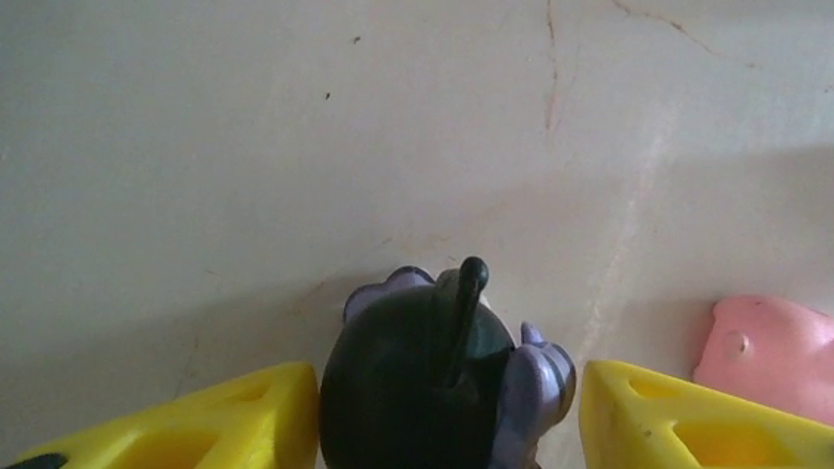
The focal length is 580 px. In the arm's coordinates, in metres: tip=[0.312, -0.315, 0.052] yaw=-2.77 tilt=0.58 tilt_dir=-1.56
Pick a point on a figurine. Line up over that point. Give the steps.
Figurine: pixel (437, 409)
Spot straight below the gripper: (450, 392)
Offset right in the image ≈ -0.005 m
Offset up in the image ≈ 0.002 m
Image right, in the arm's axes = (cos(yaw), sin(yaw)) = (cos(-2.77), sin(-2.77)) = (-0.932, -0.363)
Image up, in the arm's axes = (-sin(yaw), cos(yaw)) = (0.363, -0.932)
Move = offset right * image right + offset up * image up = -0.005 * (-0.932, -0.363) + 0.002 * (0.363, -0.932) = (0.005, 0.000) m
Target = tip + move = (0.312, -0.315) + (0.005, 0.000) = (0.317, -0.315) m
Length of the move = sqrt(0.005^2 + 0.000^2) = 0.005 m
Lined up already (within 0.02 m)? 0.005 < 0.02, so yes
